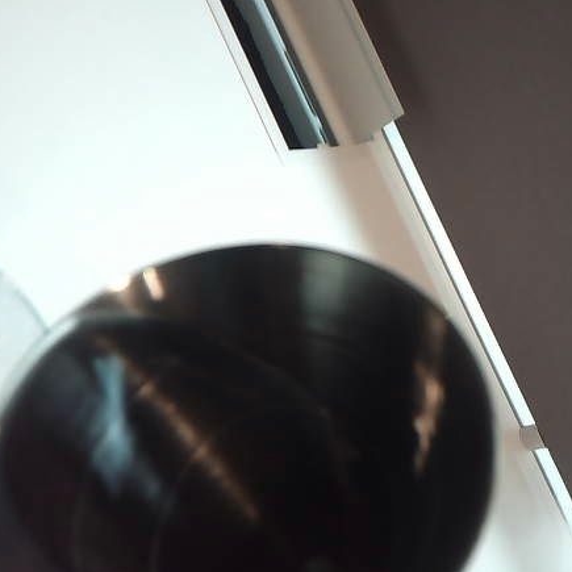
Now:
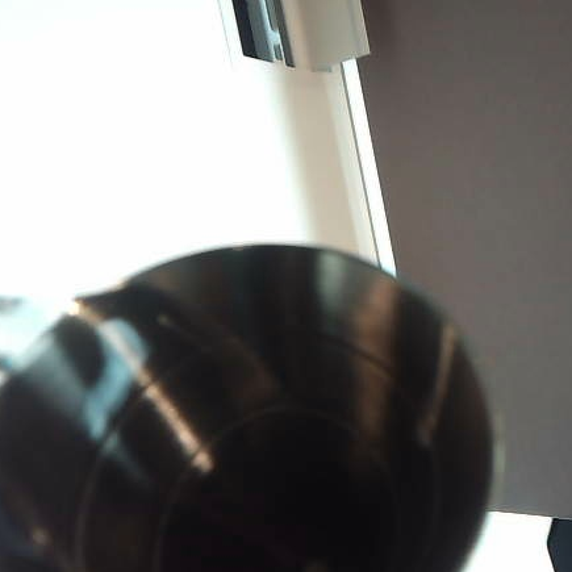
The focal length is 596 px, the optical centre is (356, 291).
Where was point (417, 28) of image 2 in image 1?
[443, 77]
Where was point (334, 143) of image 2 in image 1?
[392, 204]
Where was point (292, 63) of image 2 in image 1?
[336, 142]
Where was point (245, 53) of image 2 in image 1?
[290, 147]
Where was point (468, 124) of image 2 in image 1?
[516, 151]
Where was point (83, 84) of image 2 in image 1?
[155, 217]
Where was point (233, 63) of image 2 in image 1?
[281, 159]
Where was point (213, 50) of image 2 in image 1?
[261, 153]
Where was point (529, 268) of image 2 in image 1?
out of view
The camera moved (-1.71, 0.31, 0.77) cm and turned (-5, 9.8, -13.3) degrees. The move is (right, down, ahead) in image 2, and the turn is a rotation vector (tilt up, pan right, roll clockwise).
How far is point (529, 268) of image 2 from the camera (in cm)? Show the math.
In image 1: out of view, so can't triangulate
Estimated depth ~ 47.9 cm
